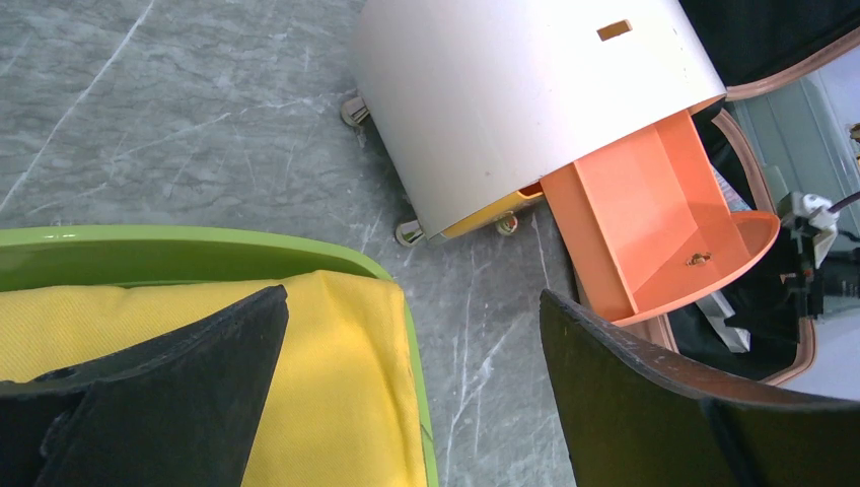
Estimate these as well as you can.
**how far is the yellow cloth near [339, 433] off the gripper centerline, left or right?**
left by 0.05 meters

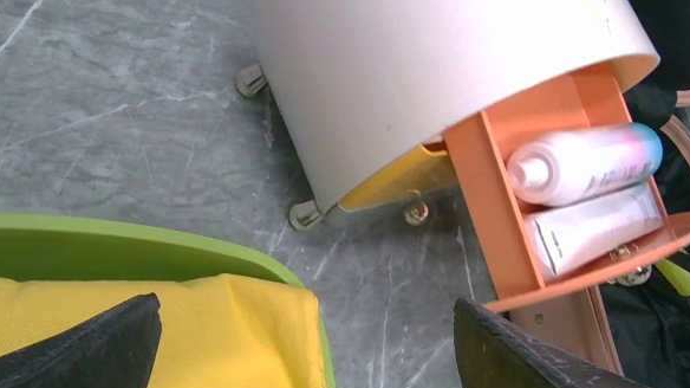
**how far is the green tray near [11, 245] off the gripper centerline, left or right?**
left by 0.15 meters

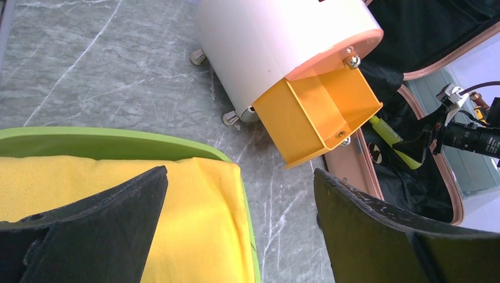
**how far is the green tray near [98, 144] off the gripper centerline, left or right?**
left by 0.15 meters

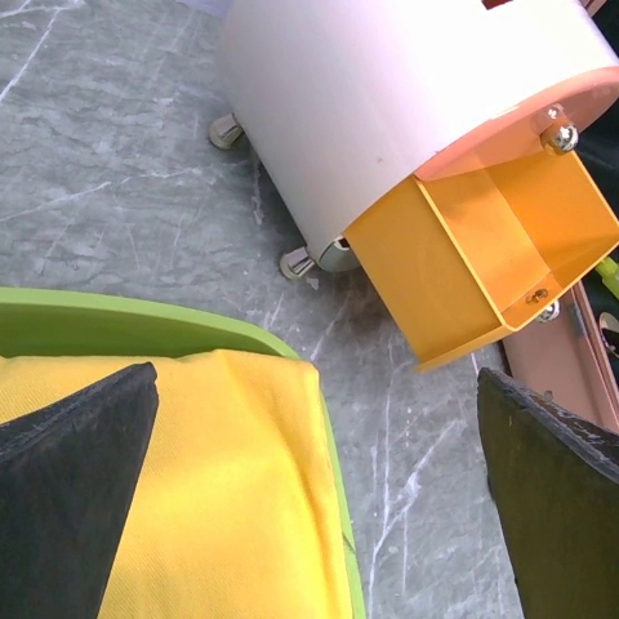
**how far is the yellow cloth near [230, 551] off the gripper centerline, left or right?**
left by 0.05 meters

